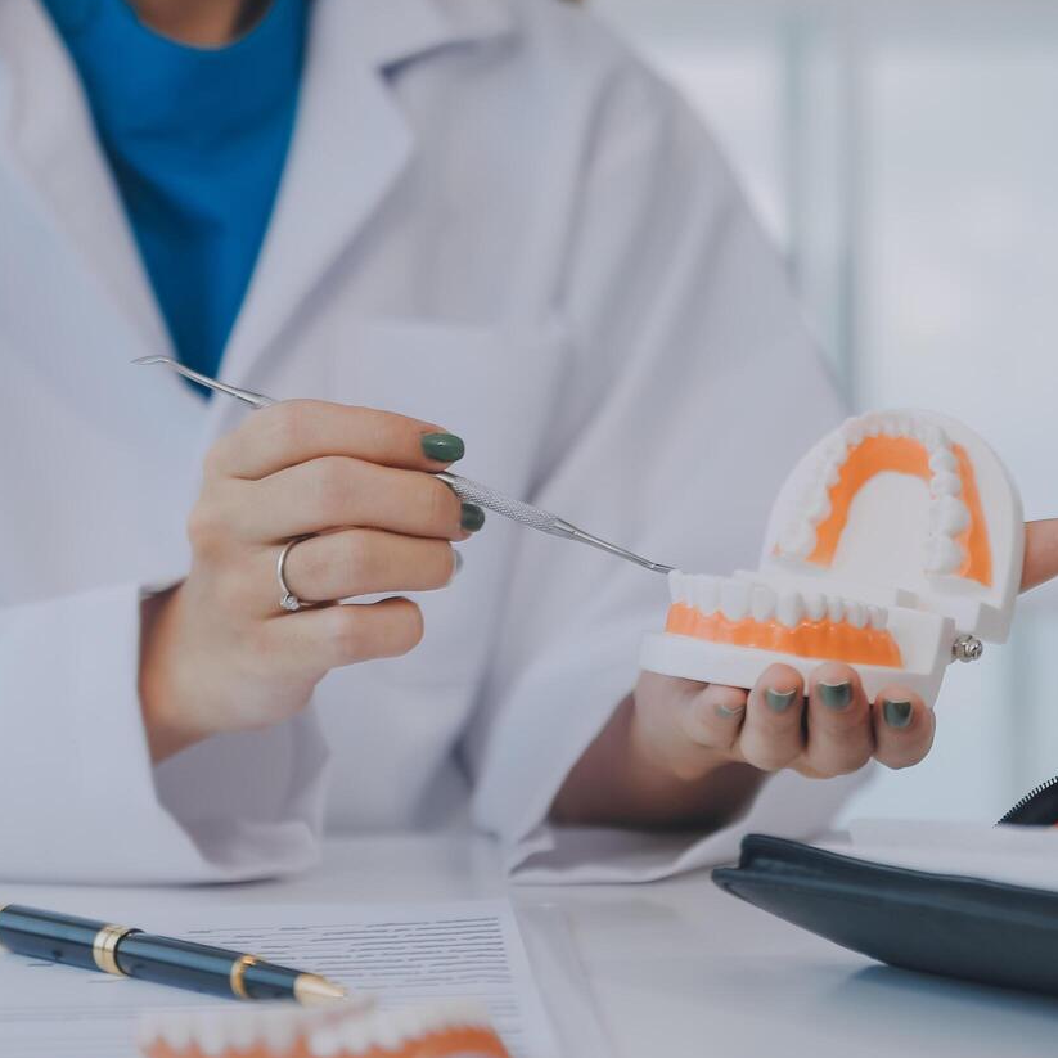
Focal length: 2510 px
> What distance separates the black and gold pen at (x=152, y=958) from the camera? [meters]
About 0.62 meters.
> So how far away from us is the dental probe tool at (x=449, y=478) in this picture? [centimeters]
About 70 centimeters.
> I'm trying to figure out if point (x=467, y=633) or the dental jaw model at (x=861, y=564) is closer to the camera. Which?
The dental jaw model at (x=861, y=564).
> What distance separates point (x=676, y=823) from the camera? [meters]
About 0.85 meters.
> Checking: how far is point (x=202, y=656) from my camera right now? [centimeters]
About 75 centimeters.
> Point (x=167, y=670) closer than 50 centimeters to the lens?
No.
